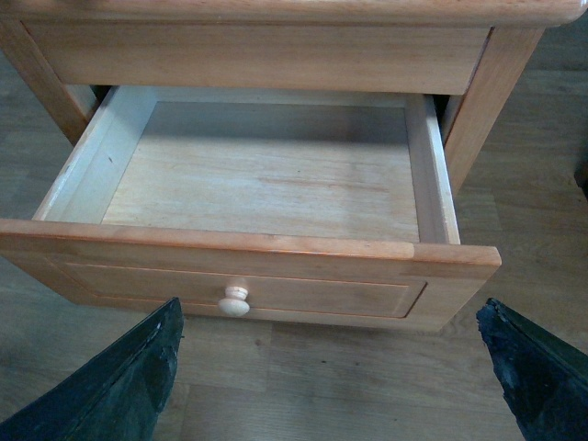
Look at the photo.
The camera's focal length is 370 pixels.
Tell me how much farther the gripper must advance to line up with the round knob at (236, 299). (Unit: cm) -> 14.5 cm ahead.
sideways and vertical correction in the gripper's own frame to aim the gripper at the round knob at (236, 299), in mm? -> Move 54 mm left and 126 mm down.
